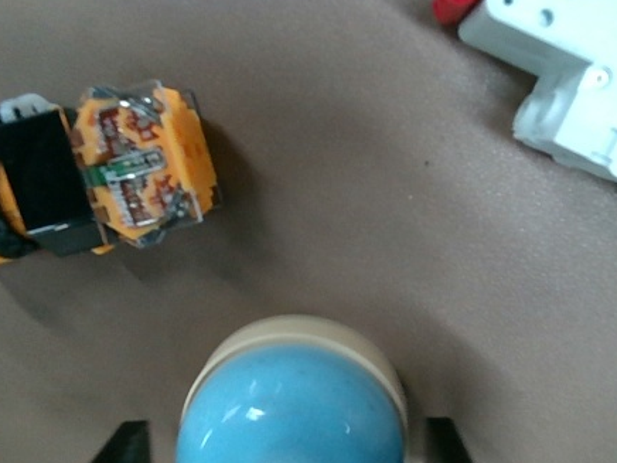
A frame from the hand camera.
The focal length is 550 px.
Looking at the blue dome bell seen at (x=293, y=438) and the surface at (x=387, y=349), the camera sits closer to the blue dome bell seen at (x=293, y=438).
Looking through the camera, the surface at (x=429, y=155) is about 0.140 m away.
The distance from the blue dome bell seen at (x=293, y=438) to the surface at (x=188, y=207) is 0.057 m.
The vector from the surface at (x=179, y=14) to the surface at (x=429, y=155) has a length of 0.073 m.
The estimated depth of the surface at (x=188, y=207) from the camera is 0.125 m.
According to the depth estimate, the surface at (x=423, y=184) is 0.142 m from the camera.
